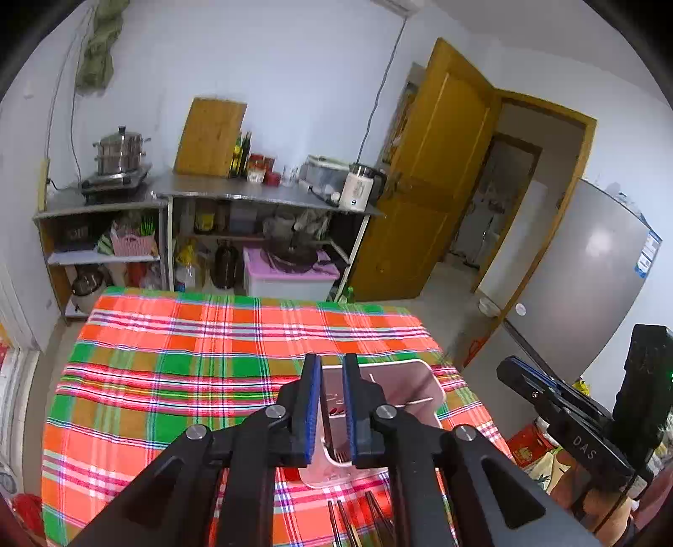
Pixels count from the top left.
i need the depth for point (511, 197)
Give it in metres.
2.774
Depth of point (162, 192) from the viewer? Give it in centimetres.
84.4
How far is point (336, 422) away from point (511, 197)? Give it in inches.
150.4
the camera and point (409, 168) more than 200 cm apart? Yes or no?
No
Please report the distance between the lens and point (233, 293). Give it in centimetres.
159.4
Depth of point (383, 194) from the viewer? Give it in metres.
1.441
